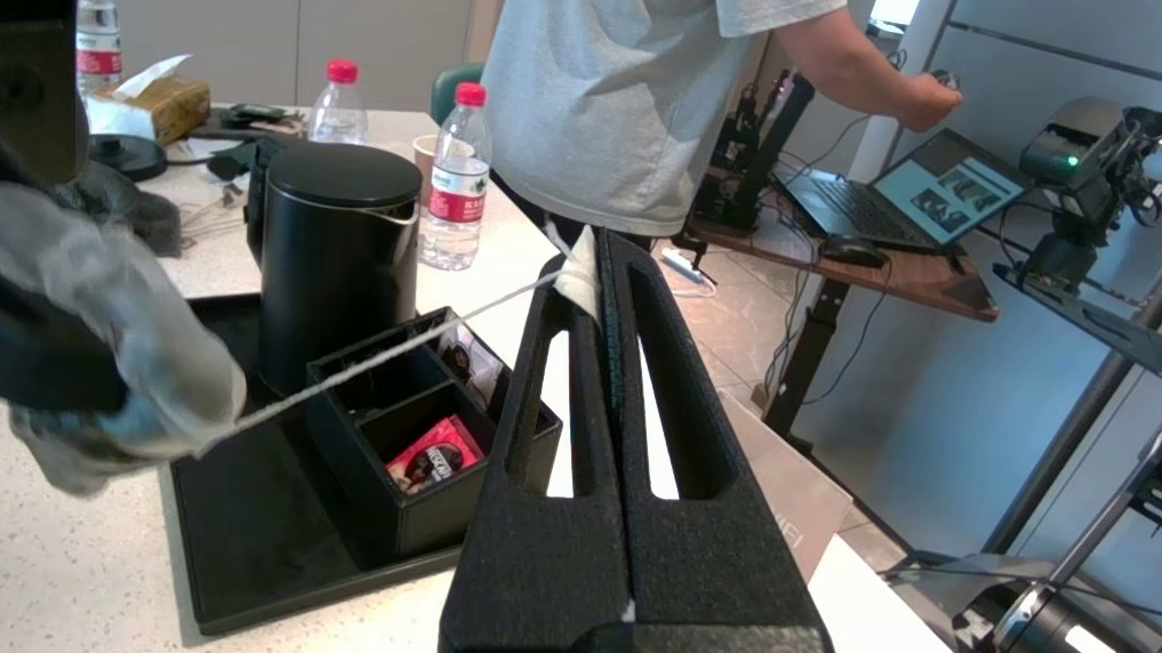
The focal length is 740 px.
The straight-line distance between the kettle and the black tray is 20.6 cm.
The longest visible dimension of the kettle is 17.1 cm.
The real width of the kettle is roughly 12.0 cm.
